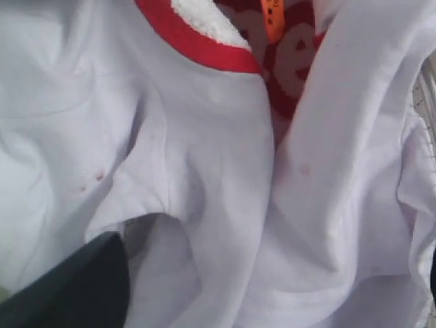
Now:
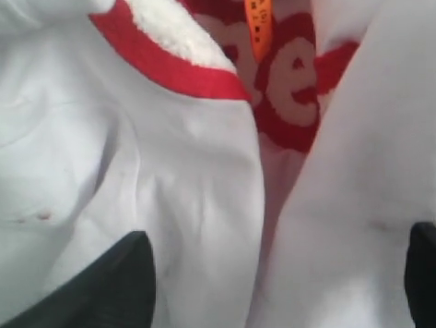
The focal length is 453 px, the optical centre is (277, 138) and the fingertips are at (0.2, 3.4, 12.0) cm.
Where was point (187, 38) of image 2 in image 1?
[213, 21]
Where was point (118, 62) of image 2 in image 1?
[156, 40]
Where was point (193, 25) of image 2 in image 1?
[216, 11]
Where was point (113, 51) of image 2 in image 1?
[152, 30]
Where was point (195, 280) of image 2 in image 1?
[216, 223]
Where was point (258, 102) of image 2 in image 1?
[267, 78]
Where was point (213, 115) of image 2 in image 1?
[233, 85]
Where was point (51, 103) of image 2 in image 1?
[96, 73]
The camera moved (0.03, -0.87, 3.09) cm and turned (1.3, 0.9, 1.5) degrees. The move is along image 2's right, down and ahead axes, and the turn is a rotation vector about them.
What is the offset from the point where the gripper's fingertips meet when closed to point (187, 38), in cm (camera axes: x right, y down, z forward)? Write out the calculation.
Same point in image 1: (213, 21)
Lens distortion: small
Without the rotation = (213, 21) rotated by (-1.3, -0.9, -1.5) degrees = (203, 33)
Shift in x = 203 − 187 = 16 px
Pixels from centre = 203 − 277 = -74 px
Depth = (focal length × move right − pixels from centre × move ahead) ÷ shift = (453 × 0.03 − (-74) × 3.09) ÷ 16 = (13.59 − (-228.66)) ÷ 16 = 242.25 ÷ 16 = 15.1 cm
Right of the camera = (x − centre x) × depth ÷ focal length = (187 − 277) × 15.1 ÷ 453 = -3.0 cm
Down from the camera = (y − centre y) × depth ÷ focal length = (38 − 138) × 15.1 ÷ 453 = -3.3 cm
From the fingertips = (right, down, depth) − fingertips = (-3.0, -3.3, 15.1) − (0.2, 3.4, 12.0) = (-3.2, -6.7, 3.1) cm
Between the fingers? no
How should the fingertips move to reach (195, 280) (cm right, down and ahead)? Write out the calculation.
Same point in image 1: (216, 223)
Lens distortion: small
Without the rotation = (216, 223) rotated by (-1.3, -0.9, -1.5) degrees = (211, 236)
Shift in y = 236 − 280 = -44 px
Pixels from centre = 236 − 138 = 98 px
Depth = (focal length × move down − pixels from centre × move ahead) ÷ shift = (453 × (-0.87) − 98 × 3.09) ÷ (-44) = (-394.11 − 302.82) ÷ (-44) = -696.93 ÷ (-44) = 15.8 cm
Right of the camera = (x − centre x) × depth ÷ focal length = (195 − 277) × 15.8 ÷ 453 = -2.9 cm
Down from the camera = (y − centre y) × depth ÷ focal length = (280 − 138) × 15.8 ÷ 453 = 5.0 cm
From the fingertips = (right, down, depth) − fingertips = (-2.9, 5.0, 15.8) − (0.2, 3.4, 12.0) = (-3.1, 1.6, 3.8) cm
Between the fingers? no
